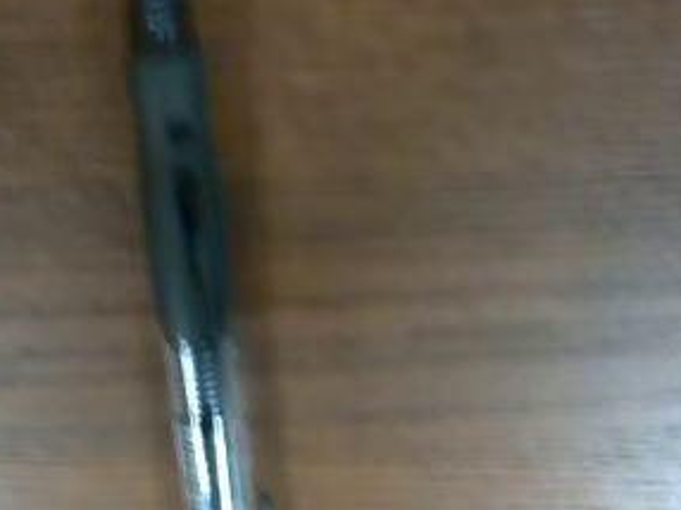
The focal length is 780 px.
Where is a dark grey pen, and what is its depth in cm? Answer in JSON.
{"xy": [179, 191], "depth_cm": 10.9}
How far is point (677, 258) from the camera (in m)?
0.12
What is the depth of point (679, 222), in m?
0.11
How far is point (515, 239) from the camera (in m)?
0.12
